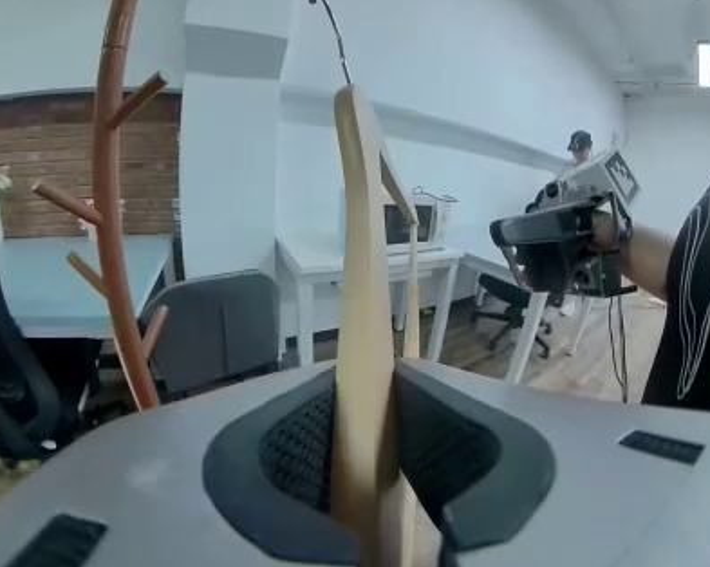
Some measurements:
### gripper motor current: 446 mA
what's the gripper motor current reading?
The gripper motor current is 446 mA.

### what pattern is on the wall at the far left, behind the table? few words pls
brown brick pattern

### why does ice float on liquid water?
Ice floats because it's less dense than liquid water.

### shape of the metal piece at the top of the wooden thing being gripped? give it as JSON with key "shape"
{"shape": "hook"}

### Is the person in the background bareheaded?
No, they're wearing a dark cap.

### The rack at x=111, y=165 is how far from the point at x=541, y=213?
approx. 18.1 inches

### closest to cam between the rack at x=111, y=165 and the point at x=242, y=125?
the rack at x=111, y=165

